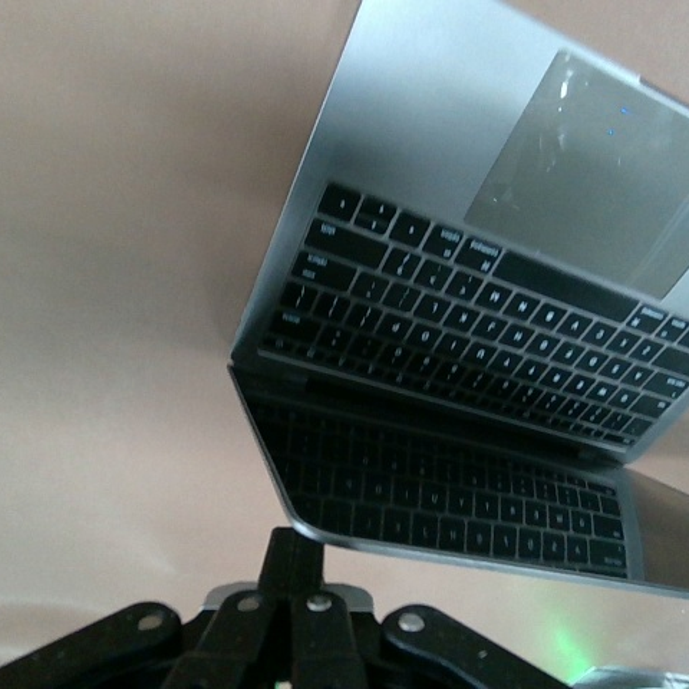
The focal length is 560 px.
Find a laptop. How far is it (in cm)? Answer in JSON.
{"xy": [526, 251], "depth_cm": 29.1}
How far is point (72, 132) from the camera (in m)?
0.240
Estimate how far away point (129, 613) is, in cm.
11.0
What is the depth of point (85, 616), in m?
0.465
